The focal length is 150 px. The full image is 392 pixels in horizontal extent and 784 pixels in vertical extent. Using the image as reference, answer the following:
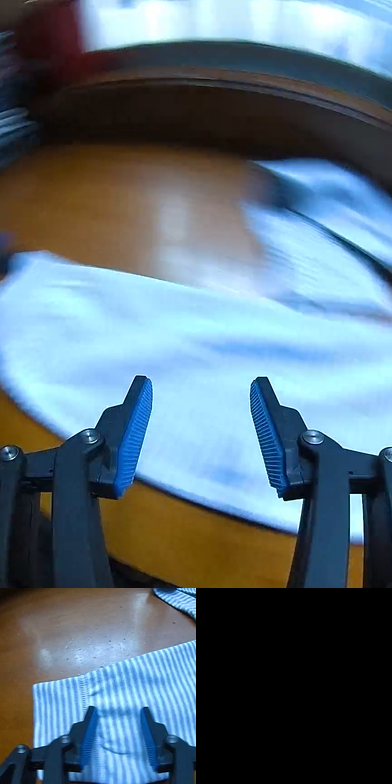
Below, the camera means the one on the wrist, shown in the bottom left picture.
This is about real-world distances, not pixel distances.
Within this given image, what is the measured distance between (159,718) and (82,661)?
3.61 inches

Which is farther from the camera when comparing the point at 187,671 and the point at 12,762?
the point at 187,671

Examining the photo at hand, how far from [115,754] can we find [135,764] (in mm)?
19

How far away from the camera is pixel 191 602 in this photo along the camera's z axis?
0.17 m

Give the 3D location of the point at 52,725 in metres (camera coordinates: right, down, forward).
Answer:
(-0.041, 0.036, 0.128)

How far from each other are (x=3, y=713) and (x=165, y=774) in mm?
166

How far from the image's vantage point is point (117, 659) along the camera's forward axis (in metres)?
0.15

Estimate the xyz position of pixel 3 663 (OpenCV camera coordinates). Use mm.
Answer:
(-126, -25, 168)

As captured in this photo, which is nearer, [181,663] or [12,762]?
[12,762]

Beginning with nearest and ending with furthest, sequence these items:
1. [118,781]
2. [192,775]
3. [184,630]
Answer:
1. [192,775]
2. [118,781]
3. [184,630]

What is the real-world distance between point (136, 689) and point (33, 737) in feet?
0.35

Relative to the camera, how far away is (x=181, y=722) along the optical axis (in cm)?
11.1

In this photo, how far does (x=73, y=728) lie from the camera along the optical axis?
0.310ft

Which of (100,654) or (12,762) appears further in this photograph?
(100,654)

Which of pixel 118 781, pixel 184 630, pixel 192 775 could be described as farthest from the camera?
pixel 184 630

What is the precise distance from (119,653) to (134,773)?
113 mm

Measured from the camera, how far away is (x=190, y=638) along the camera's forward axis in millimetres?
147

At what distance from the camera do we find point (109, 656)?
0.491 ft

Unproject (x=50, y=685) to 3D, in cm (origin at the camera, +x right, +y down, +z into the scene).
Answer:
(-4.6, 0.0, 14.2)

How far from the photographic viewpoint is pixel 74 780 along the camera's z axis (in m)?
0.11

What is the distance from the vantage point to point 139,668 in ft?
0.42

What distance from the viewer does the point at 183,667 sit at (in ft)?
0.42

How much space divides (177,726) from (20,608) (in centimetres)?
27.9
